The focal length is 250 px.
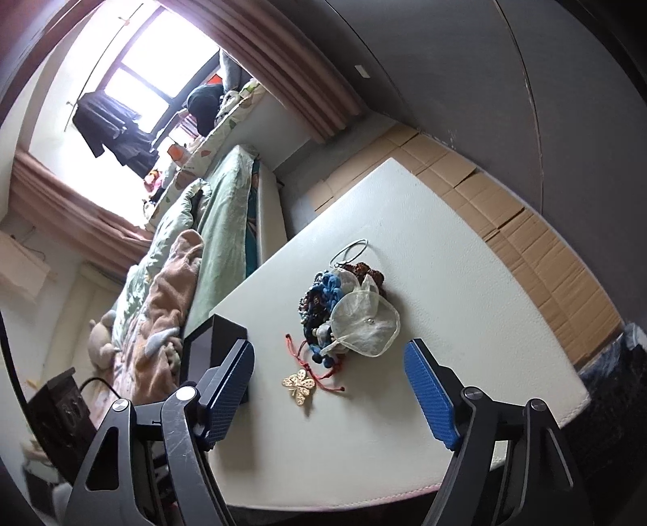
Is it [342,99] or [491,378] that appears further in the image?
[342,99]

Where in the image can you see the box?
(210, 344)

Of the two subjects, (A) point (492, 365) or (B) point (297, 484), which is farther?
(B) point (297, 484)

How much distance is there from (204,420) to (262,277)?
0.334 meters

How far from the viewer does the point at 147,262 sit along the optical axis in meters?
0.910

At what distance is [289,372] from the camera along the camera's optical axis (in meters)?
0.263

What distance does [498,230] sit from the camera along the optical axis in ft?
1.912

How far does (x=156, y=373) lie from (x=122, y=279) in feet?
7.239

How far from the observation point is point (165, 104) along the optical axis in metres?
1.679

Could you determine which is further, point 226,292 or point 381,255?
point 226,292

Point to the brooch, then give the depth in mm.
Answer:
[299,386], 242 mm

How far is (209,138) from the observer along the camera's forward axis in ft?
4.510

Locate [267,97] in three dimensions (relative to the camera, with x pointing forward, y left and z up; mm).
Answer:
(1274, 392, 1176)

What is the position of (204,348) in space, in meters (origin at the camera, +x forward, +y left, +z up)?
(0.371, 0.205, -0.116)

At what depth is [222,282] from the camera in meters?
0.564

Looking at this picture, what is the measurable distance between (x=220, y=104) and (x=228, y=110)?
289 mm

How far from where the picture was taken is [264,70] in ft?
3.390

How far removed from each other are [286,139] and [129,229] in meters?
1.515

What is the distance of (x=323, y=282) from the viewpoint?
0.786ft
